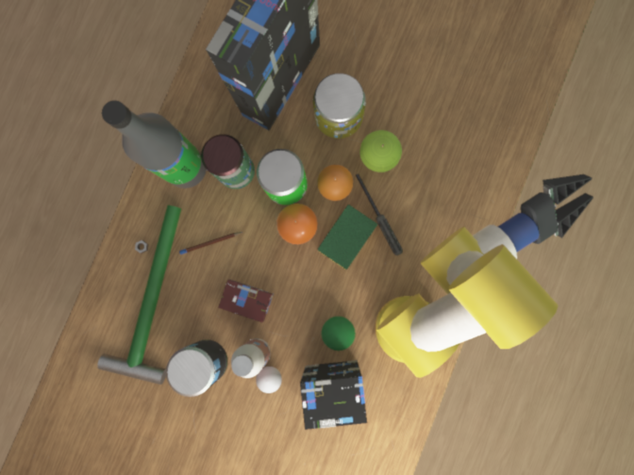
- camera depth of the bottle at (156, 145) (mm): 713
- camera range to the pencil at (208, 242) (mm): 907
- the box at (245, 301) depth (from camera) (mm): 874
